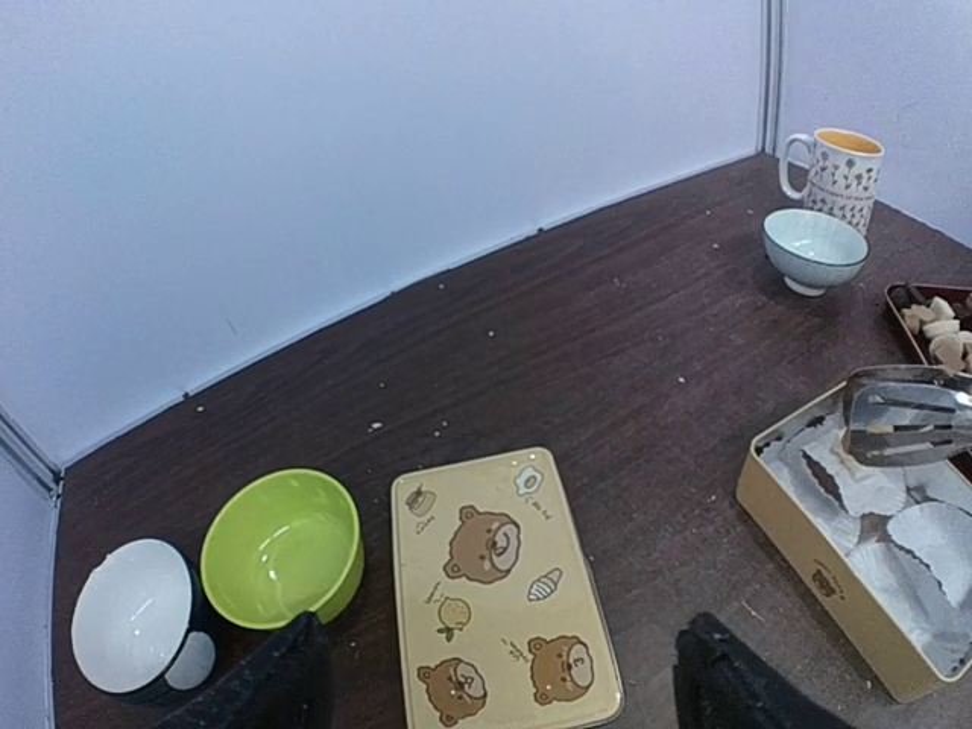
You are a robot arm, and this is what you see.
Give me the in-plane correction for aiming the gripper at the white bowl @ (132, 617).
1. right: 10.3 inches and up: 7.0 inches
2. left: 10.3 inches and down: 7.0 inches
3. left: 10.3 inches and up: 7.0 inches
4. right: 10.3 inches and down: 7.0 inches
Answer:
2
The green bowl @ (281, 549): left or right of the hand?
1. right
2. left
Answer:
2
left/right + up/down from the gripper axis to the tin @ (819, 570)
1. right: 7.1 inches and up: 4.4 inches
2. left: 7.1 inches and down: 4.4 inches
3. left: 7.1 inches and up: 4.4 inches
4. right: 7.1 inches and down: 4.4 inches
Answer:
4
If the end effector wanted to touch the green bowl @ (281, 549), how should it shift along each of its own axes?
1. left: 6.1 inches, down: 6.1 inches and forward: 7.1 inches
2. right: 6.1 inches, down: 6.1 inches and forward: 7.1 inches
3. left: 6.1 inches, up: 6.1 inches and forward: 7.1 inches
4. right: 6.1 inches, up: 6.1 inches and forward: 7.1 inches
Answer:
1
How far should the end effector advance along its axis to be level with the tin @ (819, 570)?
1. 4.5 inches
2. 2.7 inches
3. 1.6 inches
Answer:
1
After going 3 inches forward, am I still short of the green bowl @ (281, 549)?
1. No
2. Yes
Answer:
2
